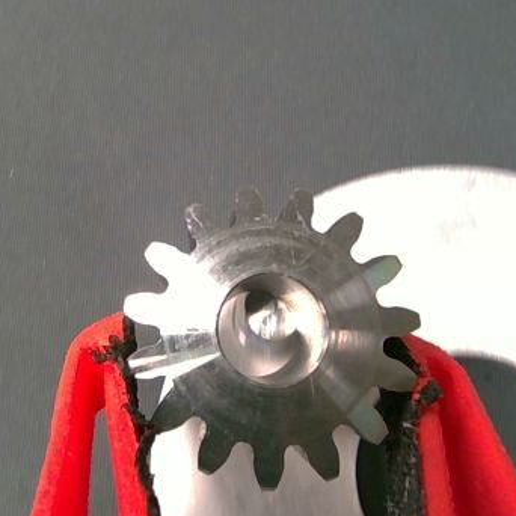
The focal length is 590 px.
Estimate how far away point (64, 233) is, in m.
0.14
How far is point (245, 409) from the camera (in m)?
0.08
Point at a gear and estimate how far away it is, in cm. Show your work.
Location: (272, 323)
Edges: (231, 222), (323, 477)
Span in the image = sqrt((323 - 231)^2 + (477 - 222)^2) = 271 px
Physical span: about 3.6 cm
Depth = focal length * physical span / span in the image = 590 * 3.6 / 271 = 7.8 cm
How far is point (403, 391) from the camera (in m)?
0.08
